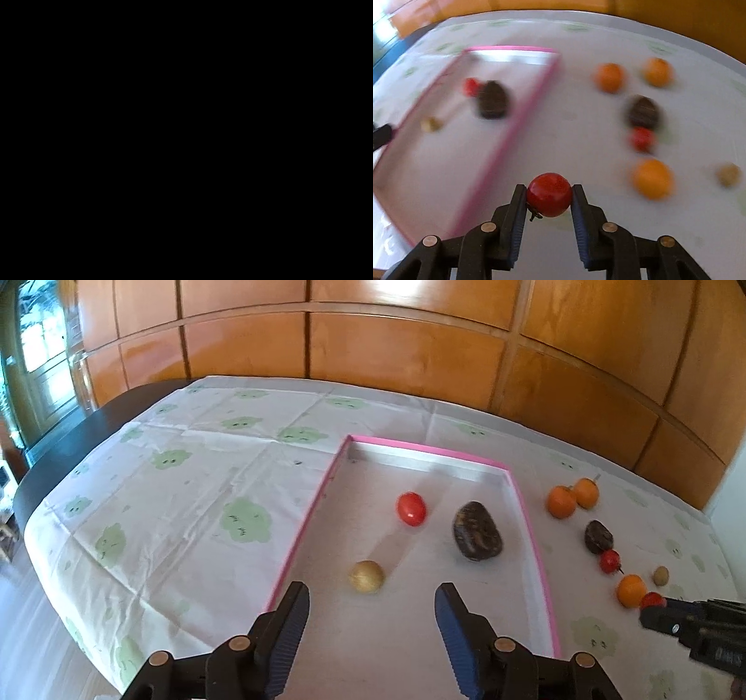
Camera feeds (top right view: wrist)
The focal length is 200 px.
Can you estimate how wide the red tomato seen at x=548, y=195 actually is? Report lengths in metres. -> Approximately 0.027 metres.
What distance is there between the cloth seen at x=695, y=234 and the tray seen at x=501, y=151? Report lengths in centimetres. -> ~21.9 centimetres
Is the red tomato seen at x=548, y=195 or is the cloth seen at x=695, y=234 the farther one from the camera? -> It would be the cloth.
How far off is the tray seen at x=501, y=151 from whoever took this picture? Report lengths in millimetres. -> Maybe 202 millimetres.
